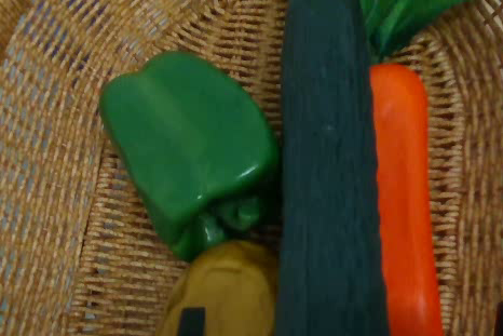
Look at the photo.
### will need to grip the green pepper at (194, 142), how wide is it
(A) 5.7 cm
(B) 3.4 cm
(A)

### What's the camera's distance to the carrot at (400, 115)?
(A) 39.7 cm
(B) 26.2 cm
(B)

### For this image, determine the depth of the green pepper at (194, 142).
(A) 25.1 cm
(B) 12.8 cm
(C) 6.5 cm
(A)

